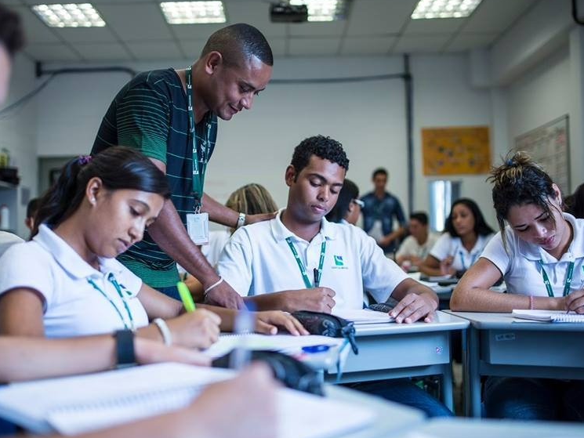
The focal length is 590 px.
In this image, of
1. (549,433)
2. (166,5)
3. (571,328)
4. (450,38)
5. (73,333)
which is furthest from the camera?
(450,38)

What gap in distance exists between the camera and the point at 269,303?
1.79 meters

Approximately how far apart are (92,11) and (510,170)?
14.6 feet

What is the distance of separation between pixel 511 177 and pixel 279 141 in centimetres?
494

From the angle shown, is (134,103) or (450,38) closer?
(134,103)

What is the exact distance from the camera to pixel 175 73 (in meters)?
1.96

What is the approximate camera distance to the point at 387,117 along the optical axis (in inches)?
277

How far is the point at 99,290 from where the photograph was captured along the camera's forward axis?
4.22ft

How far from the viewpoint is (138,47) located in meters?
6.38

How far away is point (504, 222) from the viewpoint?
7.61 feet

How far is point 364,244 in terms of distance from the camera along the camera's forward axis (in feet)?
7.84

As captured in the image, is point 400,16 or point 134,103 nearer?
point 134,103

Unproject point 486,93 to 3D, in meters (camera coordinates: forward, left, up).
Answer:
(7.10, -2.29, 1.48)

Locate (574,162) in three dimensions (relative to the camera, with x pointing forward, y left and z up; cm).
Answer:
(527, -246, 49)

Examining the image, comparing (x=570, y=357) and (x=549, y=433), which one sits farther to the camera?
(x=570, y=357)

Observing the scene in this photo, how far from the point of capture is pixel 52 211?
137 cm

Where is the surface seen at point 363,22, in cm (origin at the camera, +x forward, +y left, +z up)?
(588, -70, 194)

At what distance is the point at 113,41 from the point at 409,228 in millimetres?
3749

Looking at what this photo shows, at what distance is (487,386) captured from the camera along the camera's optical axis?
206cm

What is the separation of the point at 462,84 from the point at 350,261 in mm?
5347

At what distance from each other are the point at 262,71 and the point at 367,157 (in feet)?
17.0

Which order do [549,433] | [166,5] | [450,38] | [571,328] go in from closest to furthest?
1. [549,433]
2. [571,328]
3. [166,5]
4. [450,38]

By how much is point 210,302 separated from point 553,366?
1.07 meters
